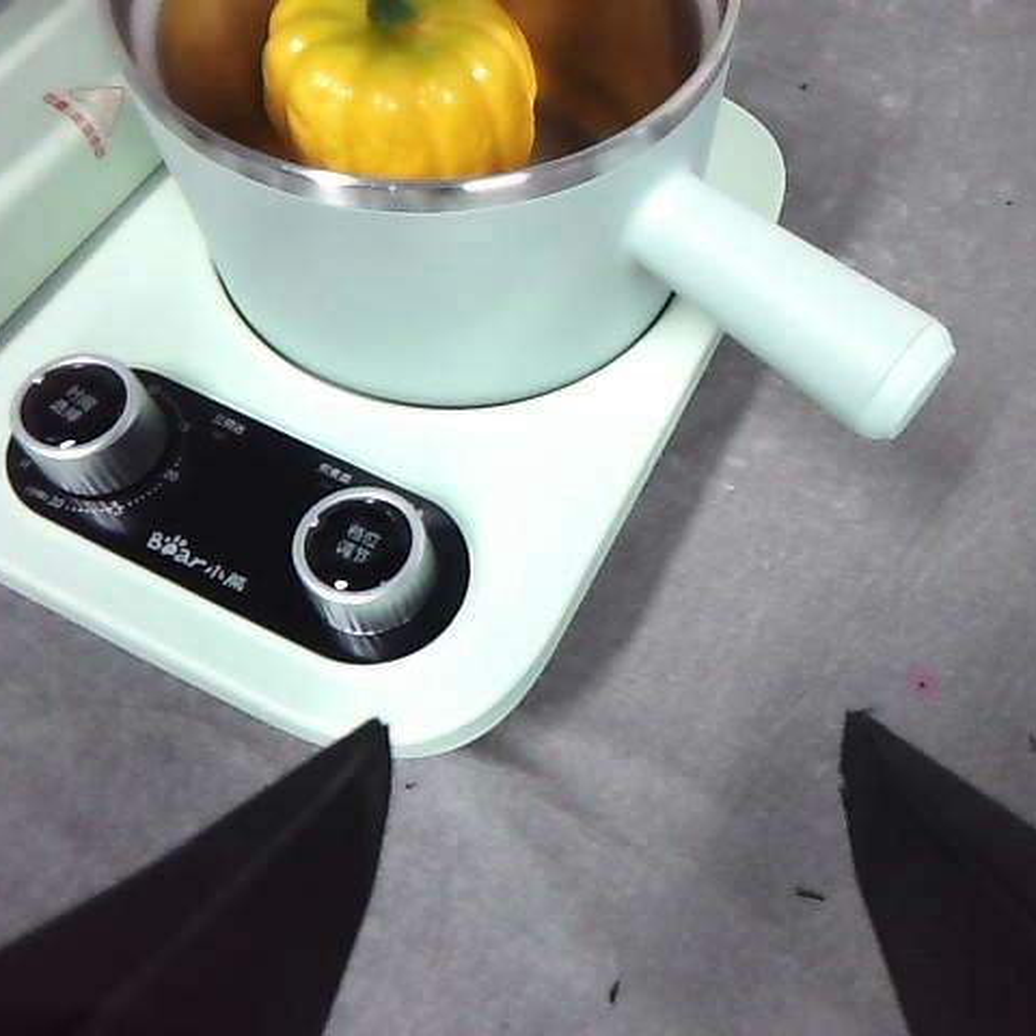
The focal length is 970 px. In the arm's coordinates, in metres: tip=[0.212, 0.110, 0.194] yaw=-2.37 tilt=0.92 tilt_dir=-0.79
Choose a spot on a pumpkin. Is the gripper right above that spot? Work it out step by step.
Pumpkin: pixel (402, 83)
Going straight down, the gripper lands at: (616, 946)
Error right in the image ~ -0.062 m
Error up in the image ~ 0.208 m
Image right, in the arm's axes = (cos(yaw), sin(yaw)) = (cos(-2.37), sin(-2.37)) = (-0.717, -0.697)
Image up, in the arm's axes = (-sin(yaw), cos(yaw)) = (0.697, -0.717)
Move = error right * image right + error up * image up = -0.062 * (-0.717, -0.697) + 0.208 * (0.697, -0.717) = (0.189, -0.106) m
Goal = tip + move = (0.212, 0.110) + (0.189, -0.106) = (0.401, 0.004) m
Distance to move = sqrt(0.189**2 + (-0.106)**2) = 0.217 m
Lined up (within 0.02 m)? 0.217 >= 0.02, so no
